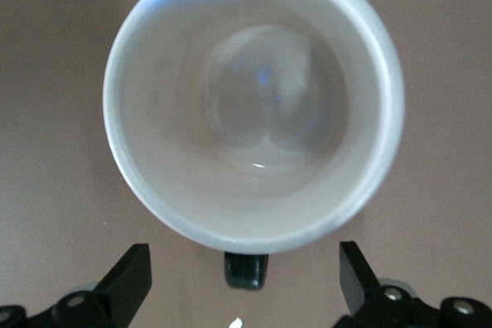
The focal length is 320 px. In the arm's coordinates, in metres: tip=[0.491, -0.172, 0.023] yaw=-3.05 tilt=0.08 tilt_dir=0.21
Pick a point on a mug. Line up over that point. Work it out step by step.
Mug: at (253, 96)
Going straight down, the gripper lands at: (245, 247)
Offset right in the image ~ 0.001 m
Offset up in the image ~ 0.075 m
Image right, in the arm's axes = (cos(yaw), sin(yaw)) = (cos(-3.05), sin(-3.05)) = (-0.996, -0.091)
Image up, in the arm's axes = (-sin(yaw), cos(yaw)) = (0.091, -0.996)
Move = offset right * image right + offset up * image up = 0.001 * (-0.996, -0.091) + 0.075 * (0.091, -0.996) = (0.006, -0.075) m
Target = tip + move = (0.491, -0.172) + (0.006, -0.075) = (0.497, -0.247) m
Distance to move = sqrt(0.006**2 + (-0.075)**2) = 0.075 m
Lined up before the move (within 0.02 m)? 0.075 >= 0.02, so no
